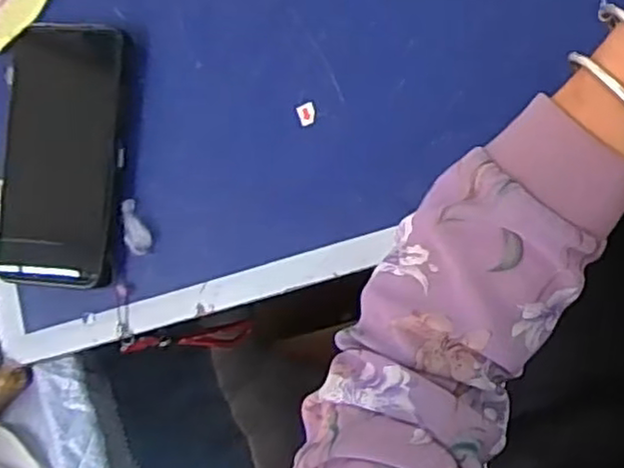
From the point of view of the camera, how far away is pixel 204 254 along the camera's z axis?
1.481ft

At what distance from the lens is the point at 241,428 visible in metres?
0.617

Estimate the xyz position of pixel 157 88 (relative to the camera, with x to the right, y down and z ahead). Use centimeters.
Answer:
(-9.0, -9.2, 47.8)

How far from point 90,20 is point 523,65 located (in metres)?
0.281

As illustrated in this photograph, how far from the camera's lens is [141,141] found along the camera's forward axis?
47.6 centimetres

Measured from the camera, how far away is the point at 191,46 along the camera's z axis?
1.556 feet

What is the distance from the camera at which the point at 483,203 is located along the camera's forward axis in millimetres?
316

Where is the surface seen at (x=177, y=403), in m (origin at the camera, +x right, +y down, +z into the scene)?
(-0.097, 0.135, 0.574)

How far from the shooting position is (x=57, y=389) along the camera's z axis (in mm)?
513

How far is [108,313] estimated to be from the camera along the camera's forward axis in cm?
47.3

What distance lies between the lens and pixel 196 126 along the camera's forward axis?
466 mm

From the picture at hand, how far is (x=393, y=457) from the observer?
0.982ft

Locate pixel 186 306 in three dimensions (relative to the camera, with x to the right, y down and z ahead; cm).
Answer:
(-7.1, 4.6, 45.3)
